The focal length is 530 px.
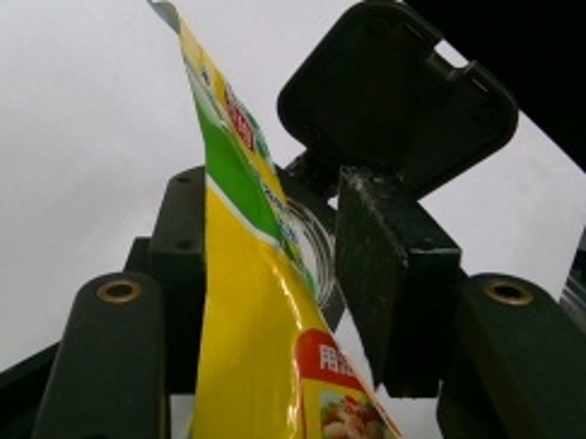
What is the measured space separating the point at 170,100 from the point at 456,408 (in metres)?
0.266

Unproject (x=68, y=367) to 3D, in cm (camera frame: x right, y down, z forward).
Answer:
(-2.6, 1.7, 5.9)

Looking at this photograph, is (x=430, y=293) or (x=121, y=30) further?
(x=121, y=30)

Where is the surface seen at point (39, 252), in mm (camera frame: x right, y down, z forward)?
(-124, 16, 244)

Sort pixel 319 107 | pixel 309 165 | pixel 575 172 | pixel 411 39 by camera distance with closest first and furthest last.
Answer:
pixel 411 39 < pixel 319 107 < pixel 309 165 < pixel 575 172

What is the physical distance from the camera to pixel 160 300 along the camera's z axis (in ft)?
0.240

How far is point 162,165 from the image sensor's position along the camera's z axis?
0.956ft

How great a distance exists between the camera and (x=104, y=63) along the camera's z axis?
0.295m

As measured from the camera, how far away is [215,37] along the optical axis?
34.1 cm

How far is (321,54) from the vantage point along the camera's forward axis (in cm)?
19.1

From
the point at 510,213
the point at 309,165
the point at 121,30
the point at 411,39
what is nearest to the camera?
the point at 411,39

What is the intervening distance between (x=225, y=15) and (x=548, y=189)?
0.286 metres

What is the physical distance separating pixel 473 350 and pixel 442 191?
1.067ft

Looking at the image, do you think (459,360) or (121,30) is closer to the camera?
(459,360)

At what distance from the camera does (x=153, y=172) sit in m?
0.287

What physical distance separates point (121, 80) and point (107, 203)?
0.260 ft

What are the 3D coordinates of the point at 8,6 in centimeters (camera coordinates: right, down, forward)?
(-16.3, -12.3, 27.8)

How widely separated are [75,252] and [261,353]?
7.81 inches

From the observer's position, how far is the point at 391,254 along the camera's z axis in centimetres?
8.5

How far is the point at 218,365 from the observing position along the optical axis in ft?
0.263

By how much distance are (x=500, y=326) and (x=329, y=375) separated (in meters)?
0.027

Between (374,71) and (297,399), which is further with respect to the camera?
(374,71)

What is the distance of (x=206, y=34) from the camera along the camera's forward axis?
0.338 metres
